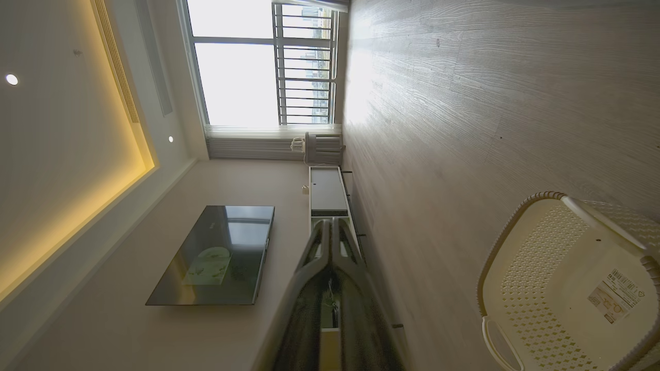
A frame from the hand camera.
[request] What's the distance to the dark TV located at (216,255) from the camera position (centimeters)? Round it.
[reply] 193 centimeters
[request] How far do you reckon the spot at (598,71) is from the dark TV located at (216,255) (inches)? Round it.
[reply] 84 inches
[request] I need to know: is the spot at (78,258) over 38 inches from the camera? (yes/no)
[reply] Yes
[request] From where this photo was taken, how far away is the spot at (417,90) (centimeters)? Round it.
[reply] 113 centimeters
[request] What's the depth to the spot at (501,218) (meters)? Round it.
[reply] 0.65 meters
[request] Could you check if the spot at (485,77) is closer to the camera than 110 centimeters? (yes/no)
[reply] Yes
